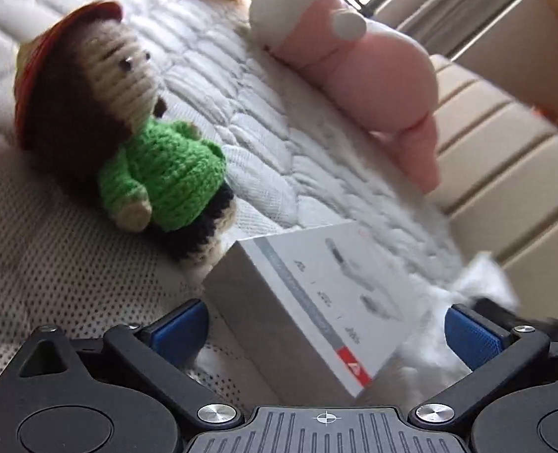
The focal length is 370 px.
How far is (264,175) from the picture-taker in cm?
28.2

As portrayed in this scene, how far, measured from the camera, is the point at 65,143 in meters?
0.124

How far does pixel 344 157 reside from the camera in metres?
0.474

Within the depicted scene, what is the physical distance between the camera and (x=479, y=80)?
0.887 meters

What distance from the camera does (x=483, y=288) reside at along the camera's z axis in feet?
0.751

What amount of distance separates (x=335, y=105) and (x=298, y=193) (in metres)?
0.410

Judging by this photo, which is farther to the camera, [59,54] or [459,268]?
[459,268]

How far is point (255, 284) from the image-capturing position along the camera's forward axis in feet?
0.476

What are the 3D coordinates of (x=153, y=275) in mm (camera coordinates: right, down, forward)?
(-53, 20, 147)

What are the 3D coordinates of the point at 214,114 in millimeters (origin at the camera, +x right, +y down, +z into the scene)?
(-54, -91, 293)

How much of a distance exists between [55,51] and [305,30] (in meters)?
0.522

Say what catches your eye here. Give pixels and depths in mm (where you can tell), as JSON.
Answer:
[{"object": "crochet doll", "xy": [126, 122], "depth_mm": 134}, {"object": "white printed carton", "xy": [320, 291], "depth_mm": 159}, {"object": "quilted mattress", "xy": [236, 97]}]

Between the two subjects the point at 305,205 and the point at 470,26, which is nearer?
the point at 305,205

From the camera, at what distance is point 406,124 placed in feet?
2.102

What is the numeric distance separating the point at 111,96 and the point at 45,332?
0.088m

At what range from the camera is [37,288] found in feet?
0.348

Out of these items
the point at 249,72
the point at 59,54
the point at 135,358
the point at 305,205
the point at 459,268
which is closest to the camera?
the point at 135,358

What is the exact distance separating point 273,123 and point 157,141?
24.7 centimetres
